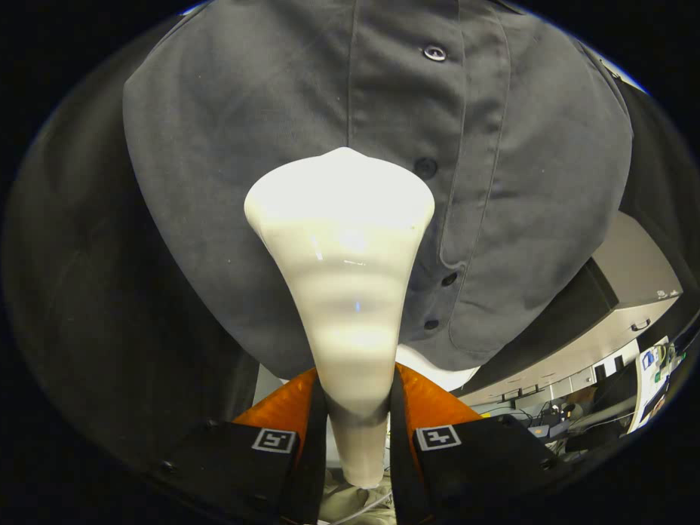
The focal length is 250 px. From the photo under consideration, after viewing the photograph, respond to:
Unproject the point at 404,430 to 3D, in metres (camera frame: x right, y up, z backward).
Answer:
(0.021, -0.075, -0.073)

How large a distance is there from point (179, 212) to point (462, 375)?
46.1 cm

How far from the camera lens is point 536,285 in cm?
20.7

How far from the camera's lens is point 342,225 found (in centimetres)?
11.1

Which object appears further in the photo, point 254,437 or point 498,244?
point 498,244

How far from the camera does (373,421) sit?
107 mm

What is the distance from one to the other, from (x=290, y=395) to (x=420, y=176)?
0.16m

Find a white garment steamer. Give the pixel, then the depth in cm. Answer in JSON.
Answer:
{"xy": [344, 290], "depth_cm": 11.2}

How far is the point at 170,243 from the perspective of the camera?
0.545ft

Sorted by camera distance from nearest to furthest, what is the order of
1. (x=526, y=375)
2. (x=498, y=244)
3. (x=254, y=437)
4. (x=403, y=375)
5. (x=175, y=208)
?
(x=254, y=437), (x=403, y=375), (x=175, y=208), (x=498, y=244), (x=526, y=375)

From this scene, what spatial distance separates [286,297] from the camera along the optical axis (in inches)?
8.38

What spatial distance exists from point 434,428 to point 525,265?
20.1cm

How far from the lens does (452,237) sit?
18.0 centimetres

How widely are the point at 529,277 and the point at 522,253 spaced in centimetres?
4.0

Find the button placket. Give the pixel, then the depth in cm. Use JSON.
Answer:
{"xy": [430, 169], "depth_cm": 14.1}

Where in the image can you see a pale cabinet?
(631,290)

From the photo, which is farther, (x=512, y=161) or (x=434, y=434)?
(x=512, y=161)

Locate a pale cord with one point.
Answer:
(351, 512)

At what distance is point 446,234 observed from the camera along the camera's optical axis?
0.18m

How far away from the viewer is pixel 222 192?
0.15 metres

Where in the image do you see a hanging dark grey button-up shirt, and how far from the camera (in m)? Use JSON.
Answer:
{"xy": [230, 139], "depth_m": 0.125}

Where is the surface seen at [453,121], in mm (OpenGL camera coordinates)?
(61, 99, -116)
